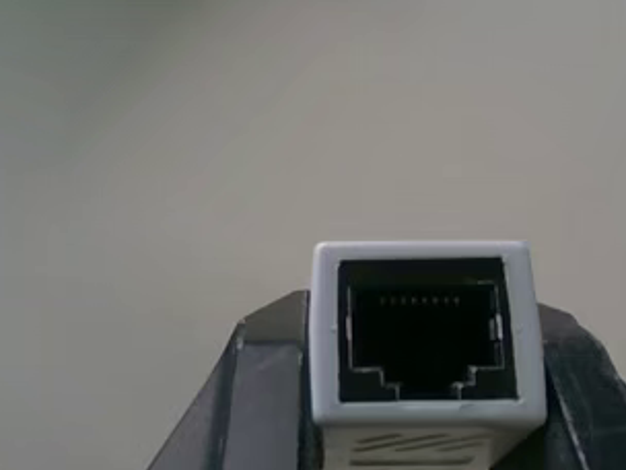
From the lens, the white coupler located at <423, 359> is about 3.0 inches away.
The spot at pixel <503, 324> lies at roughly 2.9 inches from the camera.
The distance from the camera to the spot at pixel <408, 438> is 2.9 inches.
The direct distance between the spot at pixel <225, 468> and the white coupler located at <423, 359> works out to 0.8 inches.
The spot at pixel <388, 349> appears at a camera distance of 3.0 inches.
The range from the camera to the spot at pixel <513, 289> is 3.0 inches.
